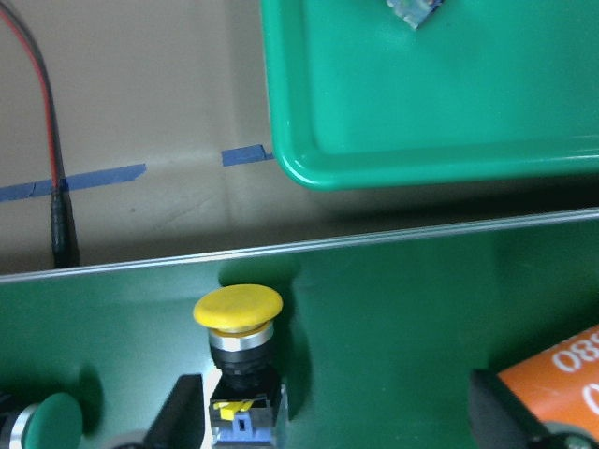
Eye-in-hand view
TCP centering move for the yellow button at (234, 308): Left 42 mm / up 16 mm
tool tip to the yellow button at (234, 308) along axis: 36 mm
